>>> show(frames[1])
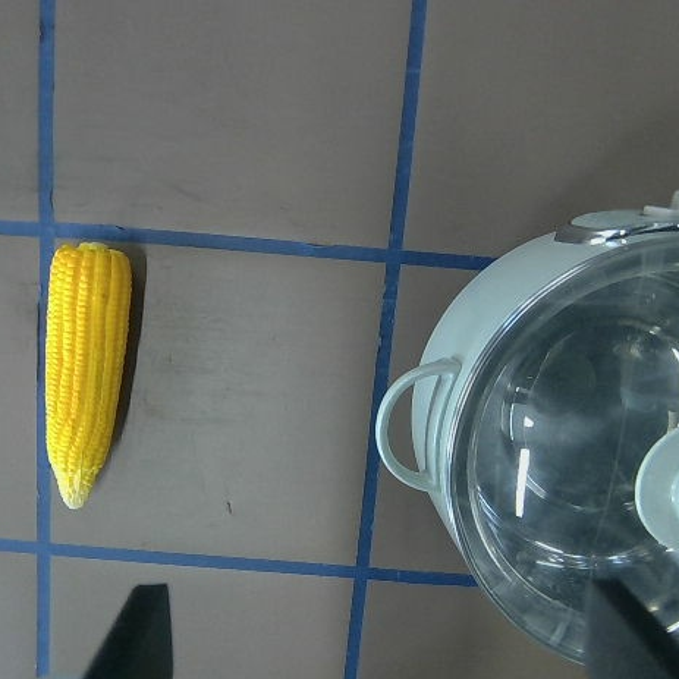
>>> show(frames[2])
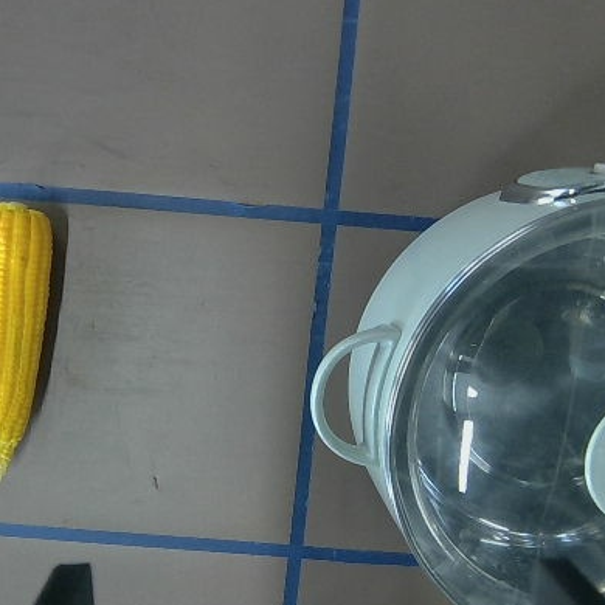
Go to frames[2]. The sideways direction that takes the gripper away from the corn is right.
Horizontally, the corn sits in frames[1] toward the left.
